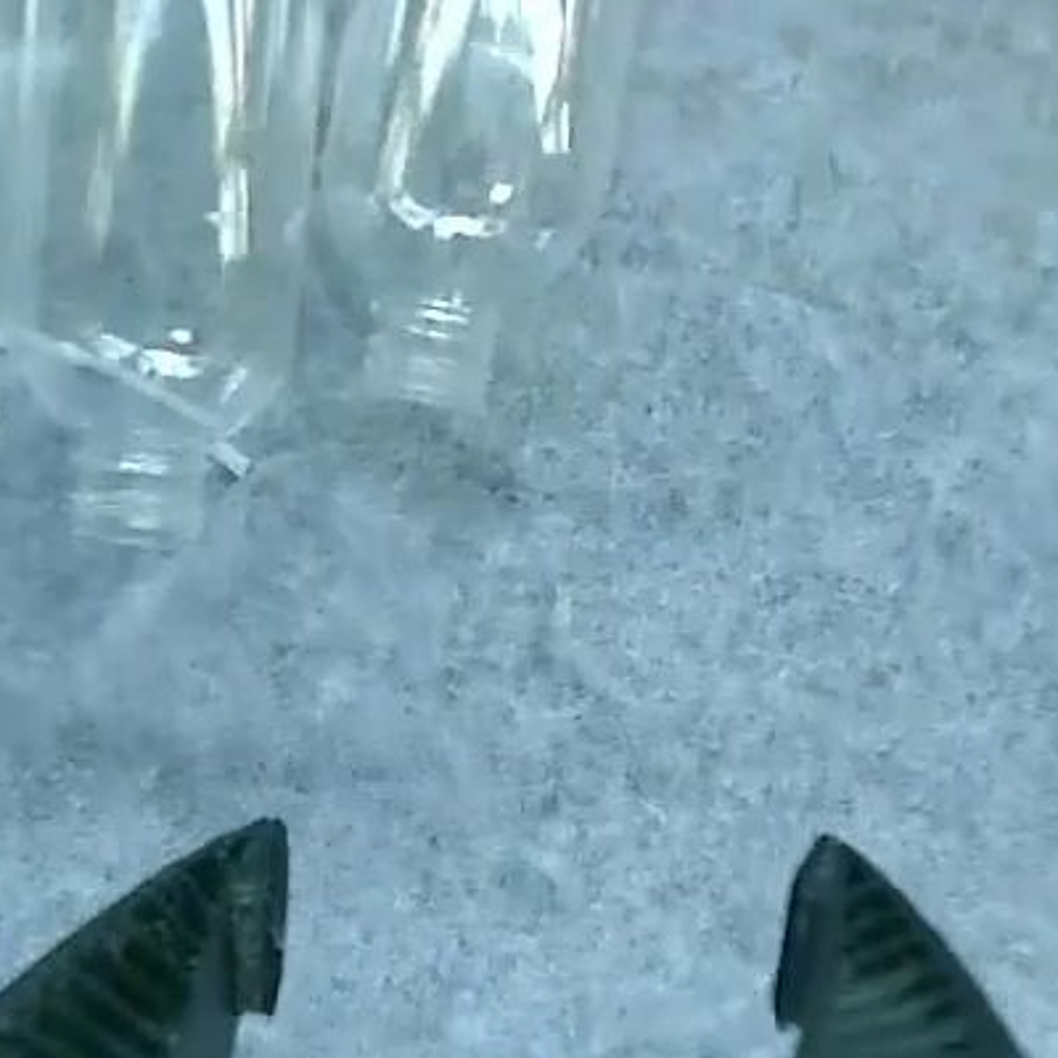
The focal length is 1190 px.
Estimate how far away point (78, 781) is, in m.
0.201
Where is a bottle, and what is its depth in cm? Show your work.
Position in the image: (472, 117)
Edge pixels: (321, 173), (596, 213)
Size in the image = sqrt((596 - 321)**2 + (213 - 173)**2) = 278 px
Real size ~ 4.6 cm
Distance = focal length * real size / size in the image = 1190 * 4.6 / 278 = 19.7 cm
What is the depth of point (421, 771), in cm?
20.6
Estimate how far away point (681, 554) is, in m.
0.207
